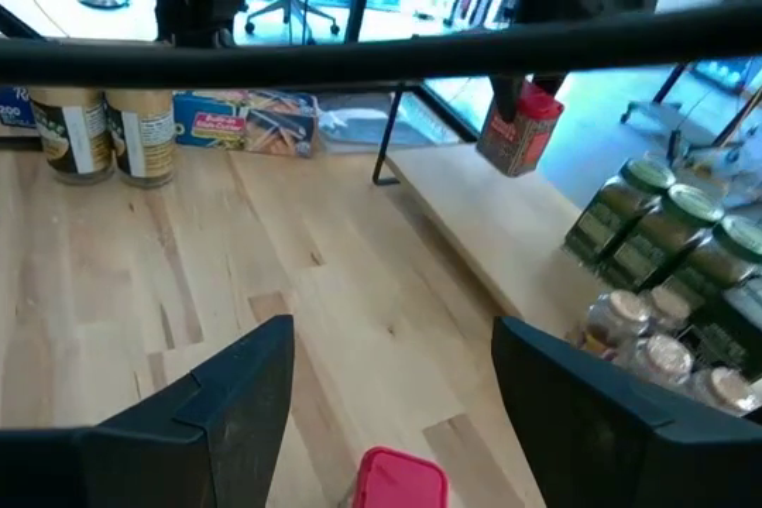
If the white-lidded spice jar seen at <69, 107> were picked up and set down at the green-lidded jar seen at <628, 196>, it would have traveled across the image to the right.
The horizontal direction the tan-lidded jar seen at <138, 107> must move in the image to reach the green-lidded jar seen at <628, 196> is right.
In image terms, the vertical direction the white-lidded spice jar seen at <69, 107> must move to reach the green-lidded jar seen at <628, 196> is down.
